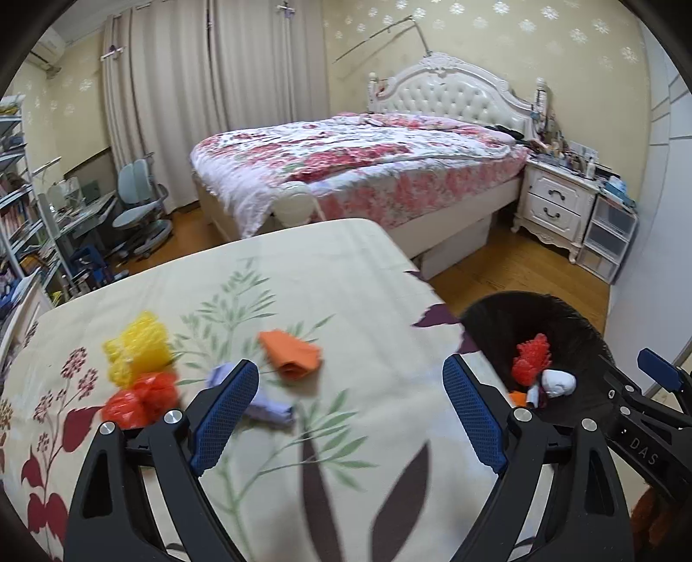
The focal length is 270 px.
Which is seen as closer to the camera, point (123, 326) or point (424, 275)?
point (123, 326)

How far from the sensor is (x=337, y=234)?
35.7 cm

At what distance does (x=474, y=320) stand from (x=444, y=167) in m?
0.732

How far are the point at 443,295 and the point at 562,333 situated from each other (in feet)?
2.873

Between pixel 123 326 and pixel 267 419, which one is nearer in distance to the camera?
pixel 267 419

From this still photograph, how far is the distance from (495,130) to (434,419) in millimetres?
1977

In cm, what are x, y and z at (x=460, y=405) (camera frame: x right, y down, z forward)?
(4.4, 4.5, 9.1)

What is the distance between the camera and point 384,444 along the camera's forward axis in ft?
0.486

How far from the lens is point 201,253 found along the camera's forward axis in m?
0.344

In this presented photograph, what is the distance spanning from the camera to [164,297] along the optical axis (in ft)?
0.899

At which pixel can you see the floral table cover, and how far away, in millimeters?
(346, 277), 282 millimeters

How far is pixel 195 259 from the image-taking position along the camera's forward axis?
335 millimetres

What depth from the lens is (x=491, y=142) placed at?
1.170 meters

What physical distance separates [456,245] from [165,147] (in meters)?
2.688

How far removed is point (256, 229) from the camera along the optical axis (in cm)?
59.3

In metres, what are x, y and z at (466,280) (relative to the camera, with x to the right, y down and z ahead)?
(0.599, -0.052, 1.253)

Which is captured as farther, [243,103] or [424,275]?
[243,103]

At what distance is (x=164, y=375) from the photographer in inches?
6.11
